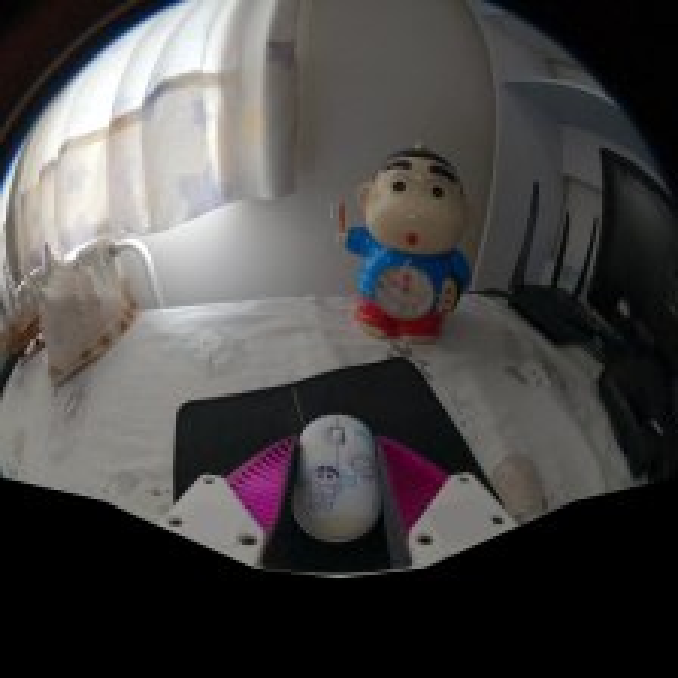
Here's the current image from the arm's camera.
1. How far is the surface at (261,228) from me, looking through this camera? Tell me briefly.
About 54.3 cm from the camera.
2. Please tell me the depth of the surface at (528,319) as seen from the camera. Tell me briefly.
About 36.0 cm from the camera.
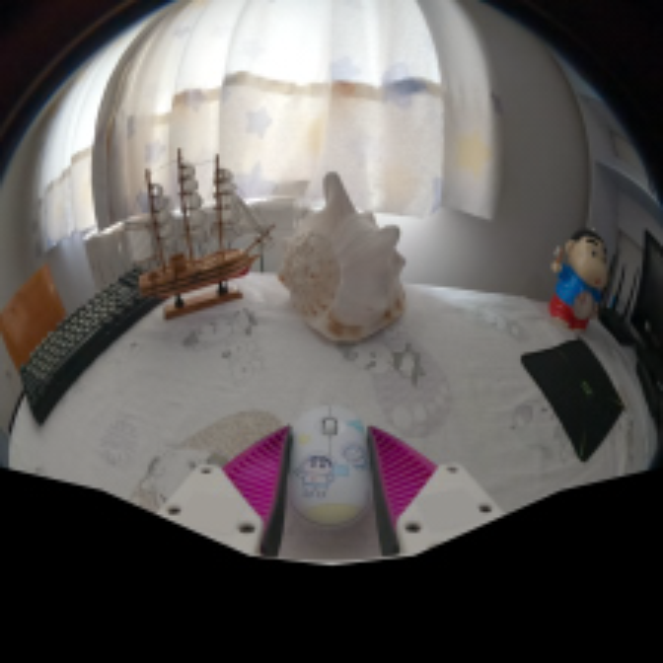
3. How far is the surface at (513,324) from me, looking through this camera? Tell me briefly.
About 37.4 cm from the camera.
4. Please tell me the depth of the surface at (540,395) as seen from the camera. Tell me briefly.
About 24.4 cm from the camera.
